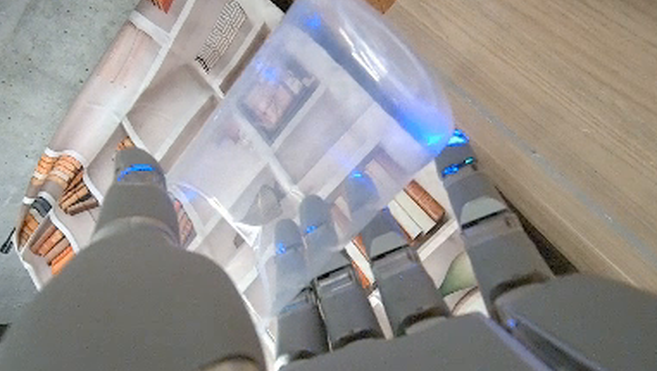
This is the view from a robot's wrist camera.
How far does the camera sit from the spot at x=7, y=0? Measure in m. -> 0.767
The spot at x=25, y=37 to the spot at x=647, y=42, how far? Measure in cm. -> 108.2
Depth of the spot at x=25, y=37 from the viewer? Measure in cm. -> 83.0
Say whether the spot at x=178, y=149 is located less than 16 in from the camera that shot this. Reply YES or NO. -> NO
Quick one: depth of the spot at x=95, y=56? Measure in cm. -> 98.3
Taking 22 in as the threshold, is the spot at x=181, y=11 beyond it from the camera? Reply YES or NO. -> YES
